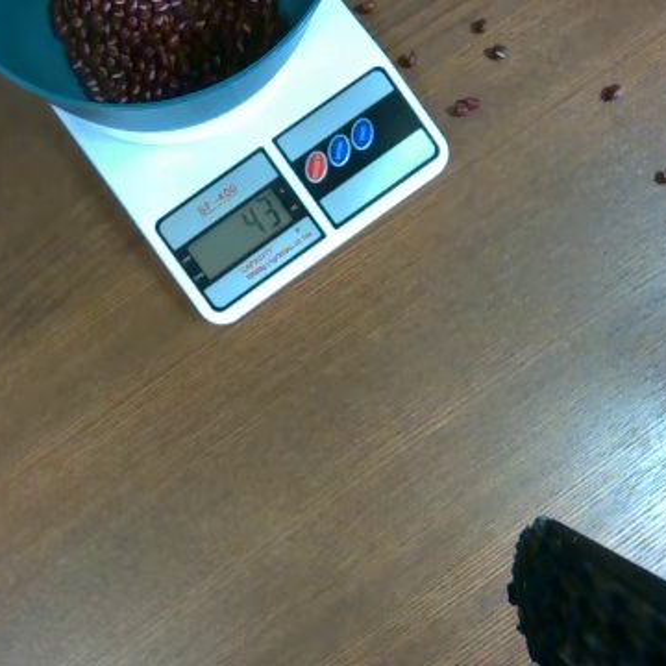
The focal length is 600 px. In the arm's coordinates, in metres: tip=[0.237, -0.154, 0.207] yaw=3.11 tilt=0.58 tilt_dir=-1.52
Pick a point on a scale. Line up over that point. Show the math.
Scale: pixel (252, 187)
Going straight down, the gripper lands at: (266, 449)
Gap right in the picture ≈ -0.007 m
Gap up in the picture ≈ 0.131 m
Picture right, in the arm's axes = (cos(yaw), sin(yaw)) = (cos(3.11), sin(3.11)) = (-1.000, 0.032)
Picture up, in the arm's axes = (-sin(yaw), cos(yaw)) = (-0.032, -1.000)
Move = gap right × picture right + gap up × picture up = -0.007 × (-1.000, 0.032) + 0.131 × (-0.032, -1.000) = (0.003, -0.131) m
Goal = tip + move = (0.237, -0.154) + (0.003, -0.131) = (0.240, -0.285) m
Distance to move = √(0.003² + (-0.131)²) = 0.131 m
Lined up already (within 0.02 m)? 0.131 ≥ 0.02, so no
